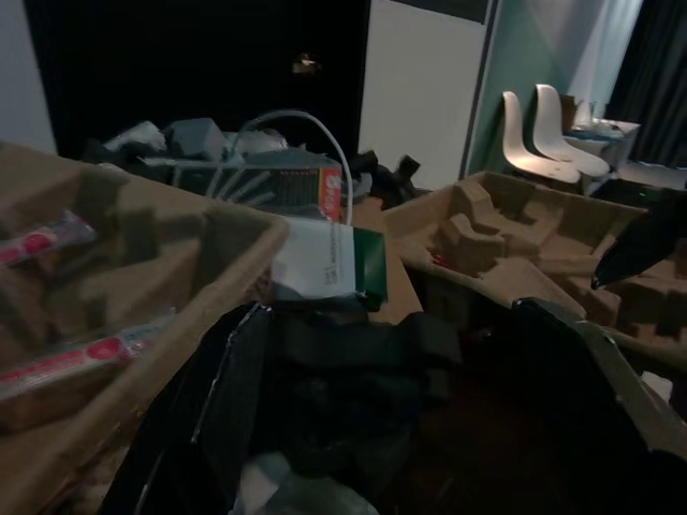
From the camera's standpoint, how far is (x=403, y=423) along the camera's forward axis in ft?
0.642

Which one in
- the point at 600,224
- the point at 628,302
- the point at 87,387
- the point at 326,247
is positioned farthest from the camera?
the point at 600,224

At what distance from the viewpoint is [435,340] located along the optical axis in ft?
0.602

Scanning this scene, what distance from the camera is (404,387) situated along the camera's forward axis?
186mm

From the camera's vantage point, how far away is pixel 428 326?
0.188 meters

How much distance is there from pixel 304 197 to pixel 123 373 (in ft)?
0.753

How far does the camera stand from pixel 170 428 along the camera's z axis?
6.6cm

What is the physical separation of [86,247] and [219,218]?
65mm

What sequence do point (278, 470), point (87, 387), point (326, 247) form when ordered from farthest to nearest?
1. point (326, 247)
2. point (278, 470)
3. point (87, 387)

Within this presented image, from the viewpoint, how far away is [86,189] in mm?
212

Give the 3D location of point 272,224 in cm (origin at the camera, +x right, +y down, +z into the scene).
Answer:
(-3.4, -1.4, 19.0)

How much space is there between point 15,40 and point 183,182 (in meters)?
0.546

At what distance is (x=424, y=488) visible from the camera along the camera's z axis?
204mm

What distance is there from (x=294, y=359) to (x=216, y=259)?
0.186ft

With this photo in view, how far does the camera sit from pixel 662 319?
0.343 metres

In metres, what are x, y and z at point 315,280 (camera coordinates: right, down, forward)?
(-0.017, 0.012, 0.214)

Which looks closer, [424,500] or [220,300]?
[220,300]

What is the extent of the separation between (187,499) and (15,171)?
228 mm

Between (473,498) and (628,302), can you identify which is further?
(628,302)

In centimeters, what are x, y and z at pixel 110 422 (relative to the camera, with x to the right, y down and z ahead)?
(-7.0, 4.9, 12.6)

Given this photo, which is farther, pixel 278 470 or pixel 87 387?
pixel 278 470

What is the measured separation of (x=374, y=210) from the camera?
15.07 inches

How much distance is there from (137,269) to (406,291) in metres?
0.158
